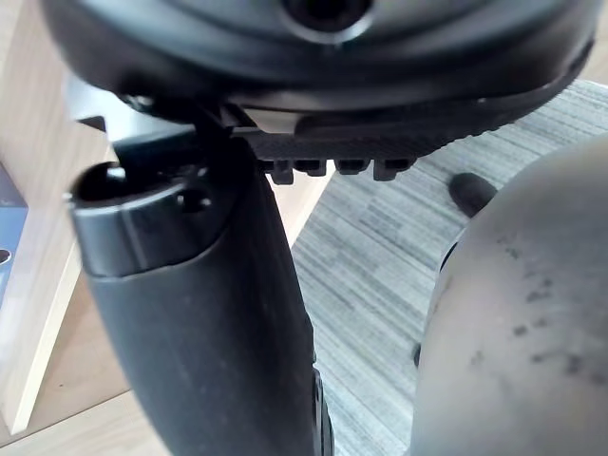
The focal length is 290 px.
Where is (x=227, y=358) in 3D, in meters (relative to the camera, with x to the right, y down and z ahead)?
(-0.015, 0.022, 0.051)

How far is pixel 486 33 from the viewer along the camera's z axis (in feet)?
0.129

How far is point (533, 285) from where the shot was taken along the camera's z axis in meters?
0.065

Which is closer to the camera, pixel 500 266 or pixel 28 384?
pixel 500 266

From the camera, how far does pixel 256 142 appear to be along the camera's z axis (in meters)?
0.068

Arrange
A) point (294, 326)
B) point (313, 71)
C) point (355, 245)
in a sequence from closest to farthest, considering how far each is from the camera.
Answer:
point (313, 71) < point (294, 326) < point (355, 245)

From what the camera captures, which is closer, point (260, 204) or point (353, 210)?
point (260, 204)

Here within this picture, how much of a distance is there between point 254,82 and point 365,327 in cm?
61.9

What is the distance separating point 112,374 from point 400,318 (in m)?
0.554

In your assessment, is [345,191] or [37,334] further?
[345,191]

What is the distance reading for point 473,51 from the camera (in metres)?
0.041

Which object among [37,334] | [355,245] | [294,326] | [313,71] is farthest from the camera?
[355,245]

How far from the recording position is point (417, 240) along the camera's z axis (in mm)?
554

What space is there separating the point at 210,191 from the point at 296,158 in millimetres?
41

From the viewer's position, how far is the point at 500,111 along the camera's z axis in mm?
53

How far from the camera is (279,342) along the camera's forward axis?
0.193 feet

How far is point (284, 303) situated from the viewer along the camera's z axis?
0.061m

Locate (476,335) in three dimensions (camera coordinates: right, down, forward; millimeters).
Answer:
(40, 25, 69)

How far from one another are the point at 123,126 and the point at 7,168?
427 mm

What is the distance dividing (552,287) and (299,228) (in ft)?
2.107

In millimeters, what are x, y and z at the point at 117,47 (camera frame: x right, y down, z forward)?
(-28, -27, 41)

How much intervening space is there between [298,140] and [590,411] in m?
0.095

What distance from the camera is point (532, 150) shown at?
0.468 metres
